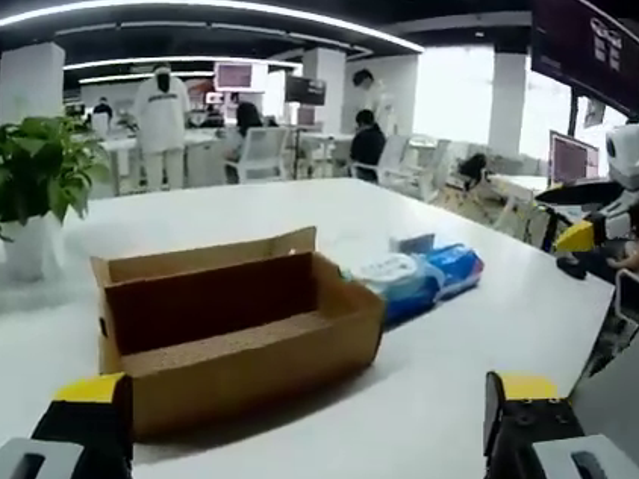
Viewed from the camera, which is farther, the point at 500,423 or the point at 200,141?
the point at 200,141

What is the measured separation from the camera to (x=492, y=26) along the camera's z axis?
3647 mm

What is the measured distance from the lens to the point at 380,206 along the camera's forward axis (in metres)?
1.029

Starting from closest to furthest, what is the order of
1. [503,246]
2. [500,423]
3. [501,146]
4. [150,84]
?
[500,423] < [503,246] < [150,84] < [501,146]

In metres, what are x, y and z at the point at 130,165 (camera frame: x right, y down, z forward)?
(-2.119, -0.834, 3.104)

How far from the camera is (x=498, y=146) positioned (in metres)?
4.570

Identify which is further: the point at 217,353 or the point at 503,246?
the point at 503,246

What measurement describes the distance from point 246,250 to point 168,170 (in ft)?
8.336

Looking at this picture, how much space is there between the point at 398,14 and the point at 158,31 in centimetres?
425.0

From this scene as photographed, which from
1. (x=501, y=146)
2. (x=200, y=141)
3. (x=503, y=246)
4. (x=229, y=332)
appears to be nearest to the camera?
(x=229, y=332)

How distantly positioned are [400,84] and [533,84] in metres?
2.829

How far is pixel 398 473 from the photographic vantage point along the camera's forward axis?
22.8cm

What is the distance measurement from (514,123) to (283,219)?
5.106 meters

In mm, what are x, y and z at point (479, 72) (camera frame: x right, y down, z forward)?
(2832, -2907, 4555)

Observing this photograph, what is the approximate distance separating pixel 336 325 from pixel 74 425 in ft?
0.853

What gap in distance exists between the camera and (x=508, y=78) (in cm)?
417.9

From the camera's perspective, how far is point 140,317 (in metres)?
0.331

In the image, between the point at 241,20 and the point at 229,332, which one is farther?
the point at 241,20

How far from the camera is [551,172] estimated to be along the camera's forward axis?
0.834 meters

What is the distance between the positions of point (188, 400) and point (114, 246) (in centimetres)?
51.3

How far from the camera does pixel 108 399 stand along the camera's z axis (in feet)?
0.249

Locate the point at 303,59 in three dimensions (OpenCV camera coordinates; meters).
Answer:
(-0.320, -4.063, 6.454)

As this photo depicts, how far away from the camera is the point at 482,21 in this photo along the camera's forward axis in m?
3.654
